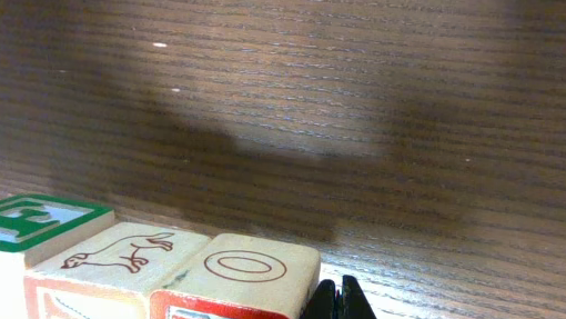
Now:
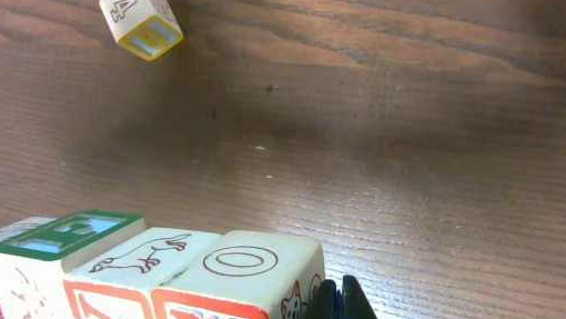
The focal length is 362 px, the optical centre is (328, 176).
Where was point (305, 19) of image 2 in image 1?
out of view
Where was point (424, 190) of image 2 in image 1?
[416, 104]
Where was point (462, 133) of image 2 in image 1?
[480, 7]
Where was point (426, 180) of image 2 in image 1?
[420, 87]
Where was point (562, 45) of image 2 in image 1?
out of view
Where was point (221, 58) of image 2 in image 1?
out of view
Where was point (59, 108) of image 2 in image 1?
out of view
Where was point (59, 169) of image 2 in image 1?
out of view
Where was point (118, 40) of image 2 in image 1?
out of view
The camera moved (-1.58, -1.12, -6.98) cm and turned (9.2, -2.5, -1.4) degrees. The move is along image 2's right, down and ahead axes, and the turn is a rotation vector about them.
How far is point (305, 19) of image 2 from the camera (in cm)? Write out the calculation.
Same point in image 1: out of view, so can't triangulate
Depth ~ 21.2 cm
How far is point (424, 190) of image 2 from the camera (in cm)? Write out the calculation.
Same point in image 1: (416, 104)
Lens distortion: small
Corrected for the turn = (416, 104) rotated by (-9.2, 2.5, 1.4) degrees = (432, 165)
Shift in y = 165 - 190 = -25 px
Pixels from centre = 165 - 176 = -11 px
Depth = (focal length * move down - pixels from centre * move ahead) / shift = (362 * (-1.12) - (-11) * (-6.98)) / (-25) = (-405.44 - 76.78) / (-25) = -482.22 / (-25) = 19.3 cm
